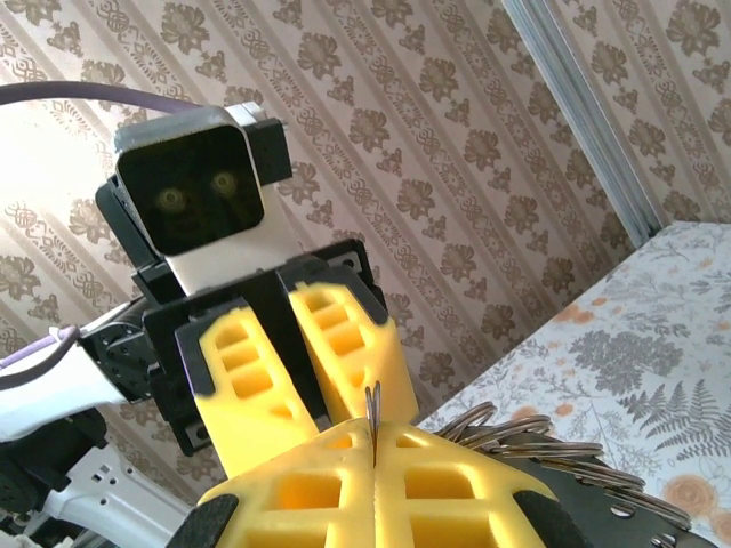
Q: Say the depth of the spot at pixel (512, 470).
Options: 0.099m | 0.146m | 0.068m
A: 0.068m
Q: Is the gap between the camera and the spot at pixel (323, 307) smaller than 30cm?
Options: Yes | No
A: Yes
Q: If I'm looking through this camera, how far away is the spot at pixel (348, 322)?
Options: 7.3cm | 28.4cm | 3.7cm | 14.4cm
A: 14.4cm
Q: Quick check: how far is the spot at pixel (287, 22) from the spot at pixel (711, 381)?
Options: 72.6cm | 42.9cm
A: 72.6cm
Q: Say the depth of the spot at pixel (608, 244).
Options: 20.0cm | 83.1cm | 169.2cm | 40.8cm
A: 83.1cm
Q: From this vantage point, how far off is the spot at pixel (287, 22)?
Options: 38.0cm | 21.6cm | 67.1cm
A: 67.1cm
